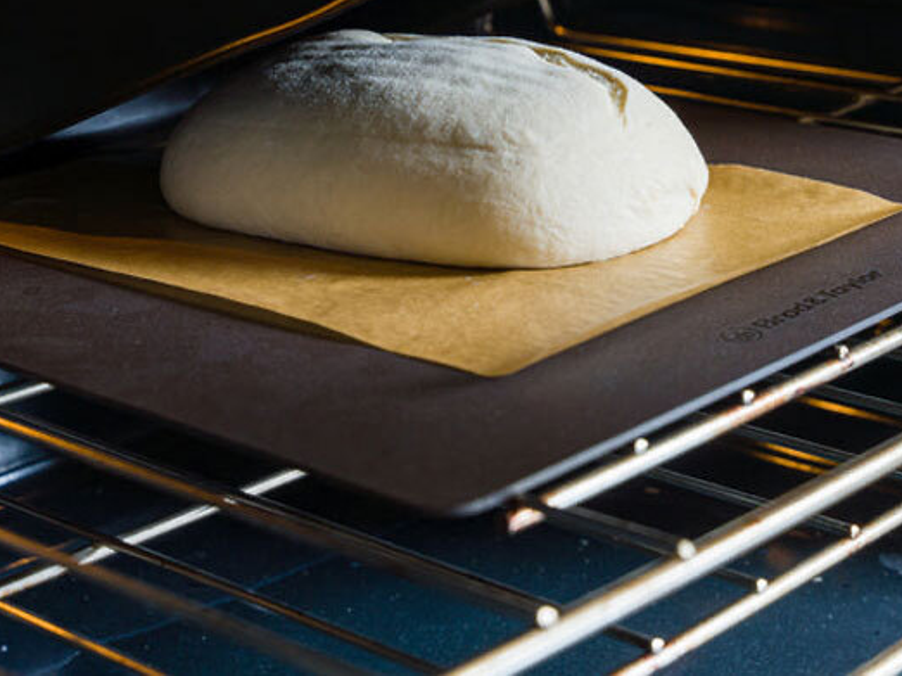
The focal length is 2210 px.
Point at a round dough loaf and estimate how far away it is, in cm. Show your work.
Pixel: (436, 151)
Edges: (171, 140), (705, 166)
Apparent span = sqrt((705 - 171)^2 + (166 - 140)^2) = 535 px
True span ≈ 22.0 cm
Depth = focal length * true span / apparent span = 2210 * 22.0 / 535 = 90.9 cm
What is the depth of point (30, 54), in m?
0.86
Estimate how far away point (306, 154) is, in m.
0.92
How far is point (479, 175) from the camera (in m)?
0.88
